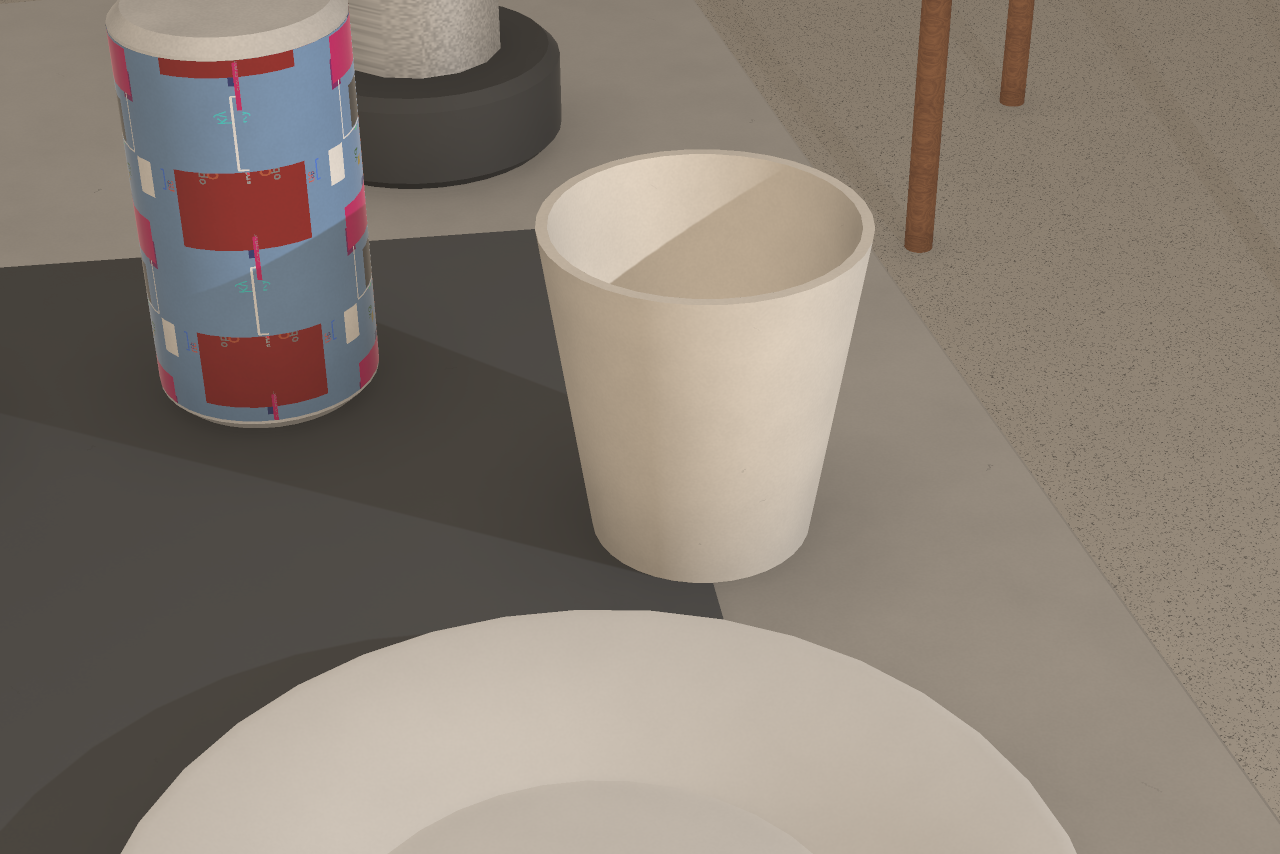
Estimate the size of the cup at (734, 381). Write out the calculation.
Physical size ≈ 11.4 cm
Opposite edges: (689, 149), (771, 567)
Size in the image = √((771 − 689)² + (567 − 149)²) = 426 px
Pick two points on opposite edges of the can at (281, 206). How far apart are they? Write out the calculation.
Physical size ≈ 6.4 cm
Opposite edges: (135, 219), (364, 199)
Size in the image = √((364 − 135)² + (219 − 199)²) = 230 px
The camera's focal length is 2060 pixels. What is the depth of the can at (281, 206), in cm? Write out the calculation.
Depth = focal length × physical size / size in the image = 2060 × 6.4 / 230 = 57.3 cm
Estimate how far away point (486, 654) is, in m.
0.492
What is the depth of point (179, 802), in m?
0.447
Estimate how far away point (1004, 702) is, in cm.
50.3
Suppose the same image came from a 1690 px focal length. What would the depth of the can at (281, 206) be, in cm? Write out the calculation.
Depth = focal length × physical size / size in the image = 1690 × 6.4 / 230 = 47.0 cm
